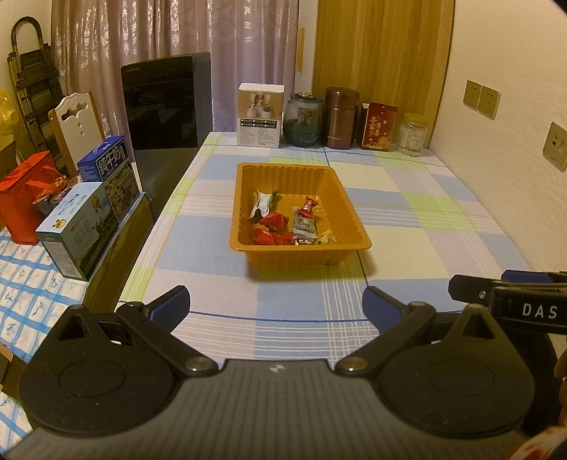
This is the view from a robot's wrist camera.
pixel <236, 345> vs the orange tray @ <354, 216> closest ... pixel <236, 345>
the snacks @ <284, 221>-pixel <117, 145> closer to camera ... the snacks @ <284, 221>
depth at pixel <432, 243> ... 18.9 inches
